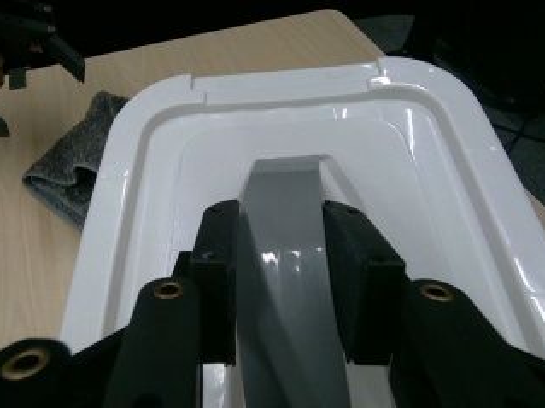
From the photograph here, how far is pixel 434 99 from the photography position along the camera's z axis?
17.6cm

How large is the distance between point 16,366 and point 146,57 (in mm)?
557

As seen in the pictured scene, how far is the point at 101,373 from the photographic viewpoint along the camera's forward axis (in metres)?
0.06

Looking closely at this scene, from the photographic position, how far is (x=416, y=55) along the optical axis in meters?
1.60

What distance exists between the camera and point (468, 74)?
1602 millimetres

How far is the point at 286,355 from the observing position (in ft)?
0.26

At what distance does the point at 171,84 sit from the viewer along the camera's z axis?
0.590 feet

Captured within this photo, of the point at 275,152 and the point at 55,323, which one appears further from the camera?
the point at 55,323

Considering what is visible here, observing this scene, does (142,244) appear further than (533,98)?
No

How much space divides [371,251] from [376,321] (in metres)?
0.01

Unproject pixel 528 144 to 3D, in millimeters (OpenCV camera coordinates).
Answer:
(972, -228, 1484)

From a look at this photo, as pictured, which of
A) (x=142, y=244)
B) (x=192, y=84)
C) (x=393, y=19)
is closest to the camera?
(x=142, y=244)

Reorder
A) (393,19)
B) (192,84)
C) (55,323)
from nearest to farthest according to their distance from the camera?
(192,84)
(55,323)
(393,19)

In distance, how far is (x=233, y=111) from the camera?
17.4 centimetres

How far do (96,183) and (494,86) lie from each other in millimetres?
1790

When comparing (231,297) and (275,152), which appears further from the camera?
(275,152)

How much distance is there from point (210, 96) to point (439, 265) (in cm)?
12.1

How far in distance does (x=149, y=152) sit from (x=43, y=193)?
287 millimetres

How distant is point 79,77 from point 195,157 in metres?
0.25

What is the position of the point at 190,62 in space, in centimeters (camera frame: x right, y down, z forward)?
(-12.0, -20.7, 53.1)

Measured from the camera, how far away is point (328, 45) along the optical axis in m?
0.58

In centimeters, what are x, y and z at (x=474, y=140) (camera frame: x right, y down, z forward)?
(8.2, -2.6, 15.9)

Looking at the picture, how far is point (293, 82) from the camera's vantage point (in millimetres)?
183
